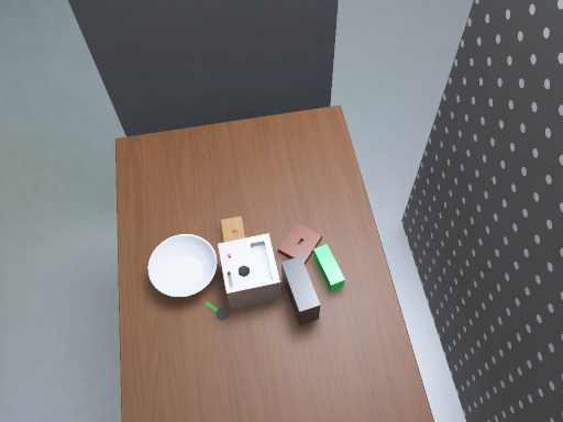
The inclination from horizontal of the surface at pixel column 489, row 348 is 90 degrees.
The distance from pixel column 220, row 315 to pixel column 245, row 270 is 9.6cm.
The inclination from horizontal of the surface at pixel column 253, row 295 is 90 degrees.
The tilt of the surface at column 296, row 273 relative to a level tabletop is 0 degrees.
